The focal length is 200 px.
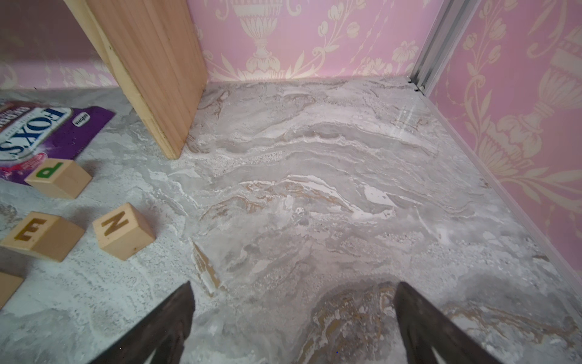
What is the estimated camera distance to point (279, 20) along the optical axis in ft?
1.121

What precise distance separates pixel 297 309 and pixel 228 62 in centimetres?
38.7

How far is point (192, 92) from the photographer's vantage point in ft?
1.008

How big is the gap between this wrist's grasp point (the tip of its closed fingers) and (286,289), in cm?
8.8

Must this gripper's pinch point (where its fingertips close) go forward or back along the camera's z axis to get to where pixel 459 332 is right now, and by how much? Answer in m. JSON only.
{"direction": "back", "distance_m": 0.031}

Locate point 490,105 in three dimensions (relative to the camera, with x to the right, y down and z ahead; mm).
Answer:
(307, -104, 313)

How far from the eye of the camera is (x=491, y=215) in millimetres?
217

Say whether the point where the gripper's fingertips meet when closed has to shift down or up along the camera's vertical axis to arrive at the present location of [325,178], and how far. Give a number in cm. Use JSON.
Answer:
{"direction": "up", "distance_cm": 5.0}

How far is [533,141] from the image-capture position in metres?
0.264

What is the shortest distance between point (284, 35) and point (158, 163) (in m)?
0.284

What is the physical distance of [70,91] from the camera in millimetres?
350

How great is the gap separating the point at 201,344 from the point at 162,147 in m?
0.196

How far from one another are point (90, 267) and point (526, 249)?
0.407m

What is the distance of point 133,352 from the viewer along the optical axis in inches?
2.50

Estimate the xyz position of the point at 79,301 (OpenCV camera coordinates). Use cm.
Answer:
(-17.4, 9.4, 16.7)

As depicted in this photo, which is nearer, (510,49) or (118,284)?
(118,284)

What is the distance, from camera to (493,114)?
1.017 feet

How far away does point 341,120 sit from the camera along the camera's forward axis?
0.312 metres

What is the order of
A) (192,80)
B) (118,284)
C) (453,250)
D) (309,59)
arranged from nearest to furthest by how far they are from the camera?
(118,284), (453,250), (192,80), (309,59)

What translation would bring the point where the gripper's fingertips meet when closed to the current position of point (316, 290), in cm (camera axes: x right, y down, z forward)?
(2.1, 3.8, 7.9)

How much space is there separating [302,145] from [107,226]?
0.216 meters

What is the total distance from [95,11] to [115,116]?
0.682 ft

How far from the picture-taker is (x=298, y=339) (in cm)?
15.4

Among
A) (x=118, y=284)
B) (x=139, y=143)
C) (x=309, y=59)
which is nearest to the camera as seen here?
(x=118, y=284)

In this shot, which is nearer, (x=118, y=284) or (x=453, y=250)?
(x=118, y=284)

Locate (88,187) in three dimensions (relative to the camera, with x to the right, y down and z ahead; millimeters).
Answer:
(-233, 10, 234)

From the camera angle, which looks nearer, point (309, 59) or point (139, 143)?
point (139, 143)
